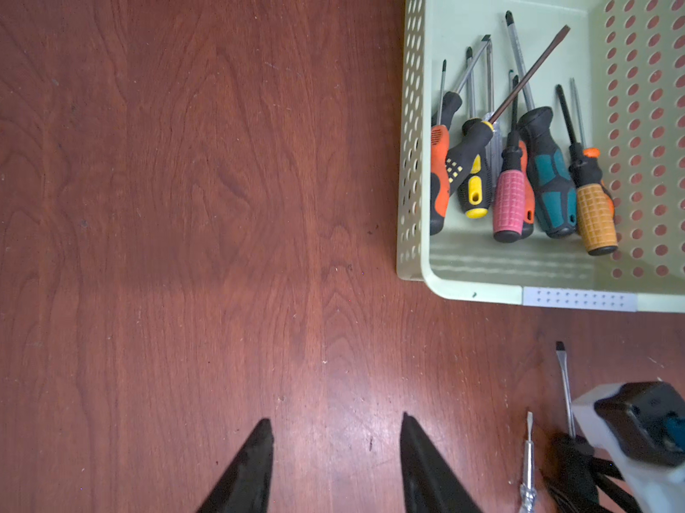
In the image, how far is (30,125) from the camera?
0.242 meters

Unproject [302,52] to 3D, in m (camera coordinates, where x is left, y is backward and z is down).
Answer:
(0.037, -0.272, -0.179)

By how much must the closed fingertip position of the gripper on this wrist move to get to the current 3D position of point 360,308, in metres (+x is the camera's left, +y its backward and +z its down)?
(-0.016, -0.158, -0.008)

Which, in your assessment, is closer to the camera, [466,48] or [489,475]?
[489,475]

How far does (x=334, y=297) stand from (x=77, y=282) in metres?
0.211

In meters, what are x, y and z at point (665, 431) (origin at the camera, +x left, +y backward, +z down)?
(-0.175, -0.156, 0.089)

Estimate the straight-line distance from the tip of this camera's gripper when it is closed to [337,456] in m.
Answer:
0.178

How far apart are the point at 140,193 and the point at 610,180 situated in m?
0.424

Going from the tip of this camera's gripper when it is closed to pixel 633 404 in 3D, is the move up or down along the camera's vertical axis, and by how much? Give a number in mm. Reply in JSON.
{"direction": "down", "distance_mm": 25}

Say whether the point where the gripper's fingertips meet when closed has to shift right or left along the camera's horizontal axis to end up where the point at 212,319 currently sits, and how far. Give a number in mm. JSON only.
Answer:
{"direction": "left", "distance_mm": 108}

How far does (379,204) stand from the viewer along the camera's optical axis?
26.3 centimetres

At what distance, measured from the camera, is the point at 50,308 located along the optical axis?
22.9cm

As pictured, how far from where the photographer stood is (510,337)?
0.262 meters

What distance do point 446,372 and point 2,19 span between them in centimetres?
48.2

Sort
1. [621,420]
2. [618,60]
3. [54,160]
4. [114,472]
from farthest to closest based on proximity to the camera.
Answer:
[618,60] → [54,160] → [114,472] → [621,420]

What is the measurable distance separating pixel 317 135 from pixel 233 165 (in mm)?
79

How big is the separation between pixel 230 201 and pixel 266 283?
0.243ft

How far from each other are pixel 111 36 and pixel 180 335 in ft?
0.841

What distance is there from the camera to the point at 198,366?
0.772 feet

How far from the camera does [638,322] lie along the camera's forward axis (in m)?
0.275

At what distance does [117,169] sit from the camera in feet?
0.806

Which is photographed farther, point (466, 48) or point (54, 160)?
point (466, 48)

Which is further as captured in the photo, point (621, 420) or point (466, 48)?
point (466, 48)

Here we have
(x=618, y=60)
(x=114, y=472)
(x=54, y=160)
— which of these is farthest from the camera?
(x=618, y=60)

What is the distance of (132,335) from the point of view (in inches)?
9.17

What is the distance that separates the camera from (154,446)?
22.6 cm

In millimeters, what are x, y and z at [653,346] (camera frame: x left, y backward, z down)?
(-297, -274, 80)
